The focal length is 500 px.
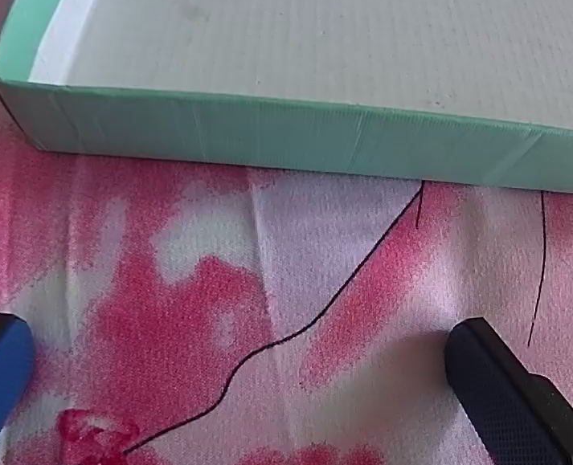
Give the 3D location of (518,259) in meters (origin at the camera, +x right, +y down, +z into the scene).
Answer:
(0.061, 0.008, 0.119)

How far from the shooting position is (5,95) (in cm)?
9.7

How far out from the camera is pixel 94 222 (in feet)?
0.377

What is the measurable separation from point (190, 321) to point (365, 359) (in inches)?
1.56

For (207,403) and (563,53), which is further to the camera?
(563,53)

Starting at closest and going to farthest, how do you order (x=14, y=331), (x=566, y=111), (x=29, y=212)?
(x=14, y=331)
(x=29, y=212)
(x=566, y=111)

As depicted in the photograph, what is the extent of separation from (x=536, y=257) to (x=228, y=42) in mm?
107

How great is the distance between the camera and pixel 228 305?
0.110 meters

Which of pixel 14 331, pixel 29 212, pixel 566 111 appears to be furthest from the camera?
pixel 566 111

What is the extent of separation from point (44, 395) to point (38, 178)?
0.188 ft

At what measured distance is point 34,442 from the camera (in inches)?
3.63

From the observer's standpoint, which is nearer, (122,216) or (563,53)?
(122,216)

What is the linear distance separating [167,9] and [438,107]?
90mm

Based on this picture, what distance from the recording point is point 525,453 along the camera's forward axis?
2.95 inches

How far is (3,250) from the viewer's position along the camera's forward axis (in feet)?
0.361

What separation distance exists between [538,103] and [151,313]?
0.128 m

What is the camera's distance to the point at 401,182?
12.6 centimetres

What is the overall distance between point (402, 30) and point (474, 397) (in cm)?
11.0

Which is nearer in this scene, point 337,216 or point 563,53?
point 337,216

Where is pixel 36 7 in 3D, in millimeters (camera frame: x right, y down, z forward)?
(-68, -61, 113)

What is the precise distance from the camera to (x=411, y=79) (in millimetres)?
138

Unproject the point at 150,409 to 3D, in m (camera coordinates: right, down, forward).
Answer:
(-0.028, 0.039, 0.099)

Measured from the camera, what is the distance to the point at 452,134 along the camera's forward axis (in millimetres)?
102
